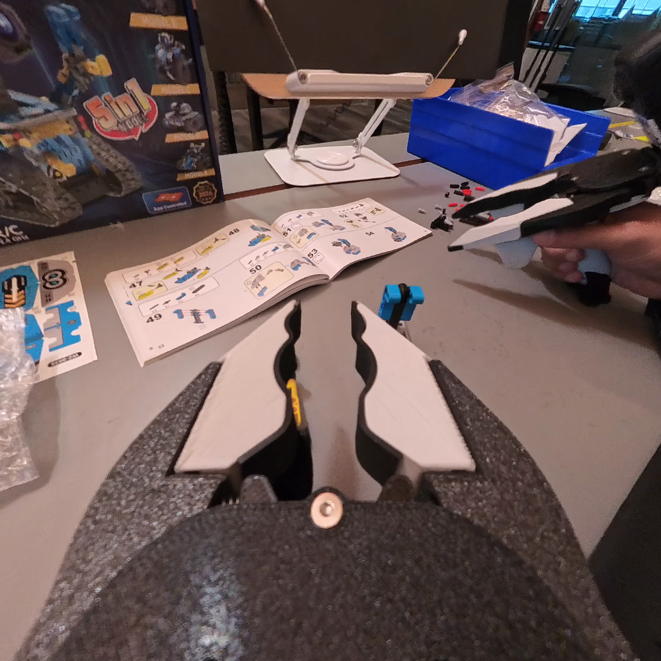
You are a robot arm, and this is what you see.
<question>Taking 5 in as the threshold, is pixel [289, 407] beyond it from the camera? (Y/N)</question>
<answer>N</answer>
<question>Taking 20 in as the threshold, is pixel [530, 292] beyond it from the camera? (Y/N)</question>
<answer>N</answer>
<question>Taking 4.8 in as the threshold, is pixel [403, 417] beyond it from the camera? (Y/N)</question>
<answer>N</answer>
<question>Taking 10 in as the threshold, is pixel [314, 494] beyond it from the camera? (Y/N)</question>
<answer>N</answer>
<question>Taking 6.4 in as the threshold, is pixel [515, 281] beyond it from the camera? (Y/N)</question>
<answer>Y</answer>
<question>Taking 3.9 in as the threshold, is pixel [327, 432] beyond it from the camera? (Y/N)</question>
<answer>Y</answer>
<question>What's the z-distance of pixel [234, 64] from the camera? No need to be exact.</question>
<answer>13 in</answer>
